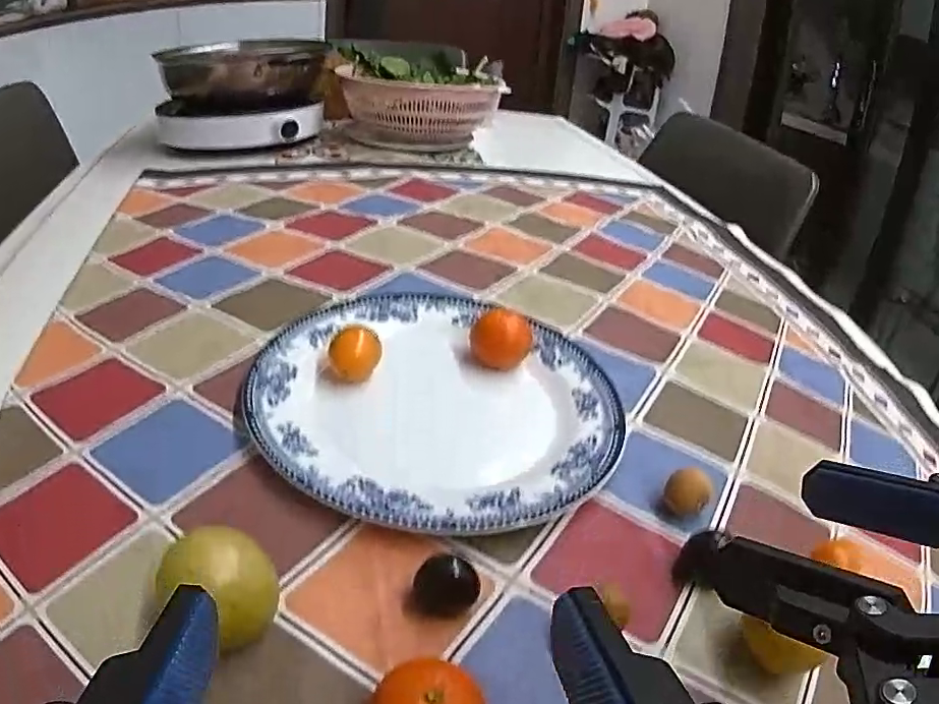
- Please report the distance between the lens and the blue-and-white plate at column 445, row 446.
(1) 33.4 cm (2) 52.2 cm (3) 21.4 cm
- (1)
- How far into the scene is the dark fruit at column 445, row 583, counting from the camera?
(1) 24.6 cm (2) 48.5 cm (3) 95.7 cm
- (1)
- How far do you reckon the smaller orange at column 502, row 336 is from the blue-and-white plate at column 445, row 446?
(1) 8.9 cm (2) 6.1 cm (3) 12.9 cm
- (1)
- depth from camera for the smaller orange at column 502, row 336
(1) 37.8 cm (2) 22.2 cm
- (1)
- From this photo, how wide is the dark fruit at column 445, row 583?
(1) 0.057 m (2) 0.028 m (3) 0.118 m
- (2)
